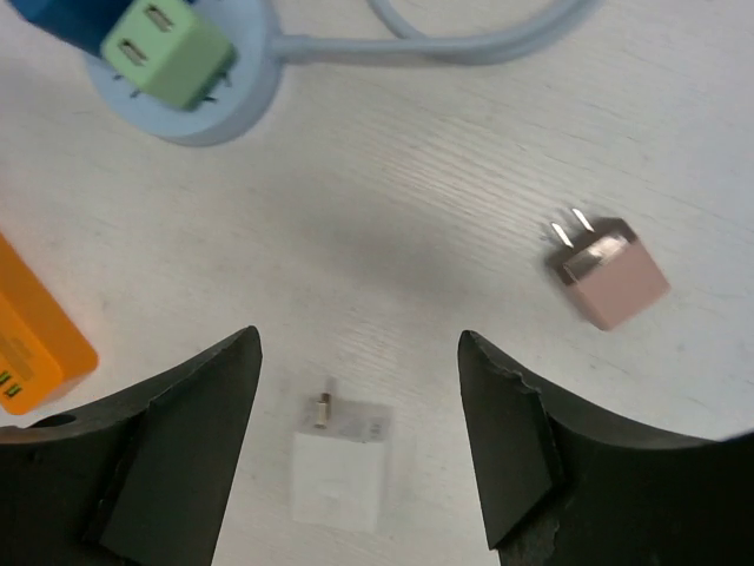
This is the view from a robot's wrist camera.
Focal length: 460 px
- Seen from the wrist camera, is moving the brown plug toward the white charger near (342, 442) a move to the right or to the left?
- Left.
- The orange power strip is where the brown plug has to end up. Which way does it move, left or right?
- Left.
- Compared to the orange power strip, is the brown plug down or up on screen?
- Up.
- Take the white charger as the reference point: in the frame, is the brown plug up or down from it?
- Up.
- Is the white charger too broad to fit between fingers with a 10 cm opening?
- Nope.
